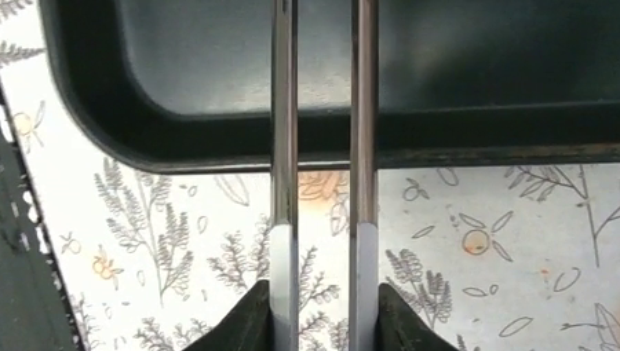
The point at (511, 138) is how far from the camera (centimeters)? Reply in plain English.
From the viewpoint of this photo, the point at (511, 138) is 18.1 cm away.
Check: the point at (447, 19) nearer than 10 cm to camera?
No
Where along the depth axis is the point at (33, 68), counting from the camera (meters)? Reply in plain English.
Measured from the camera, the point at (33, 68) is 0.232 m away.
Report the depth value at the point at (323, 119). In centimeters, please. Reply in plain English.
From the viewpoint of this photo, the point at (323, 119) is 20.7 cm away.
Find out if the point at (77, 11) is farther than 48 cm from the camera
No
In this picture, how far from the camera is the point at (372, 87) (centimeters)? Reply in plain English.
Measured from the camera, the point at (372, 87) is 12.7 cm away.
